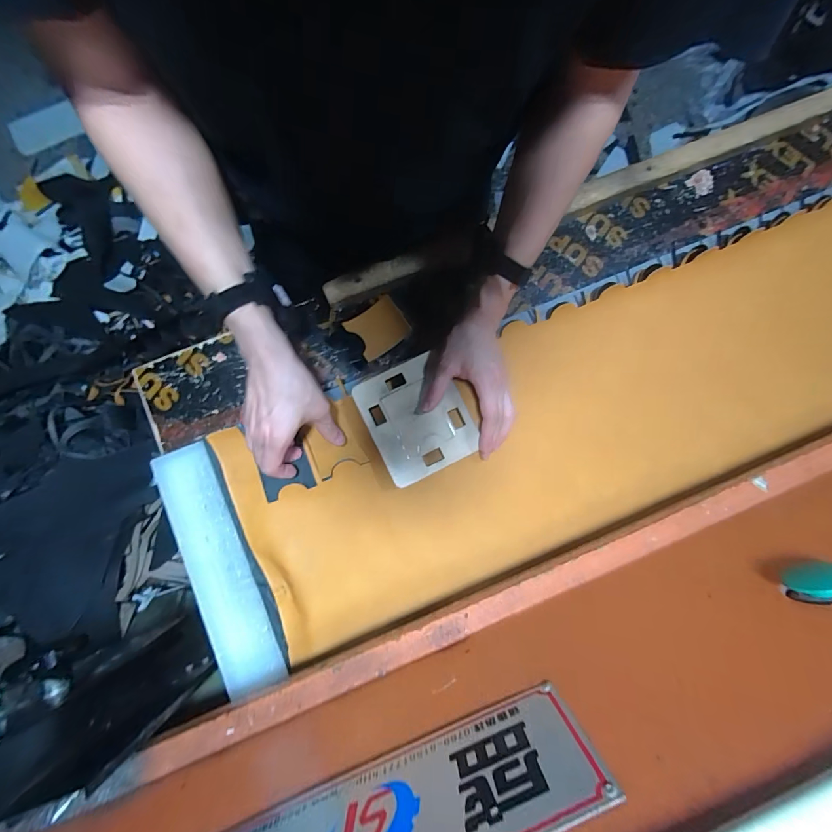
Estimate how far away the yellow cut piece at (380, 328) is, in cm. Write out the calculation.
Edge pixels: (363, 355), (409, 324)
True size ≈ 7.9 cm
Apparent size = √((409 - 363)² + (355 - 324)²) = 55 px
Focal length ≈ 390 px
Distance = focal length · true size / apparent size = 390 · 7.9 / 55 = 56.0 cm
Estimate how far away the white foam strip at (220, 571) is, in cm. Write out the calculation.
Edge pixels: (174, 450), (263, 688)
True size ≈ 32.4 cm
Apparent size = √((263 - 174)² + (688 - 450)²) = 254 px
Distance = focal length · true size / apparent size = 390 · 32.4 / 254 = 49.7 cm
